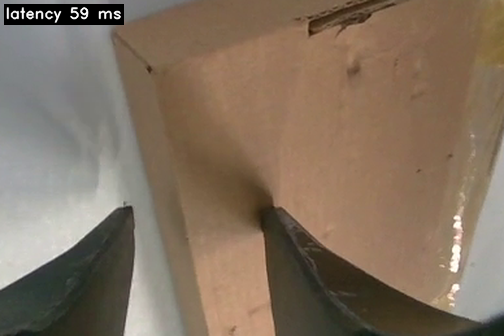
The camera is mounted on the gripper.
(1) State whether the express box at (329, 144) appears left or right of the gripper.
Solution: right
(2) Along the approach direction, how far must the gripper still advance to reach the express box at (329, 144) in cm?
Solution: 1.3 cm
